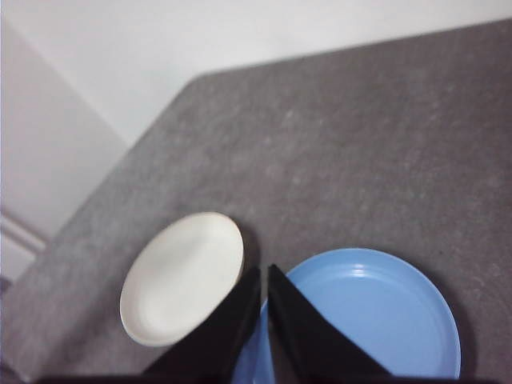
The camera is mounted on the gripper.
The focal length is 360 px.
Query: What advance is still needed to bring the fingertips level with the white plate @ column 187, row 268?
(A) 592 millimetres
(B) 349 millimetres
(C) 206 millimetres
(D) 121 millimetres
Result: (B)
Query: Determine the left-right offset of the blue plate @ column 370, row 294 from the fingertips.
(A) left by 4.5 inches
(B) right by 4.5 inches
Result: (B)
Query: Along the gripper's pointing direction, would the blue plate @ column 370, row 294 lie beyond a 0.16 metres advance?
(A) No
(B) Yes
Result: (B)
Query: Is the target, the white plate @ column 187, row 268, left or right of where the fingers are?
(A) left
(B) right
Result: (A)
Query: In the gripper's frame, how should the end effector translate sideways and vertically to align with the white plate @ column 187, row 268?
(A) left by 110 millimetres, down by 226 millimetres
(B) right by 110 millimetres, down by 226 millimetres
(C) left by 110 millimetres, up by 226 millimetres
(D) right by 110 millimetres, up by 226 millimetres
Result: (A)
